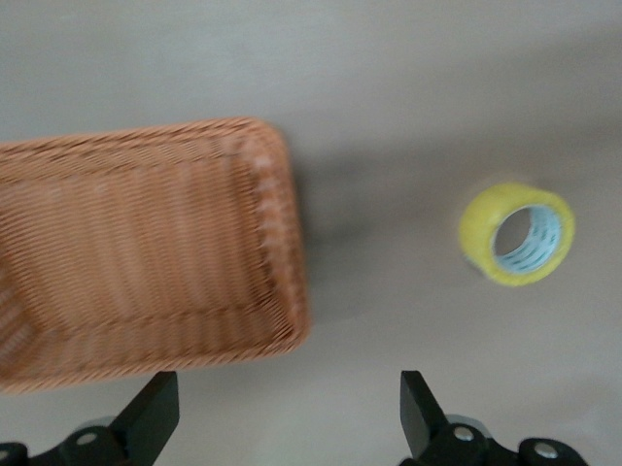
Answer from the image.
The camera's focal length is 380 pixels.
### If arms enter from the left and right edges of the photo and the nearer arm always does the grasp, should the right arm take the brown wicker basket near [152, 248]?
no

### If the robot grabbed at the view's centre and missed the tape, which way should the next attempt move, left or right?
right

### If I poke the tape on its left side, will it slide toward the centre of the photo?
no

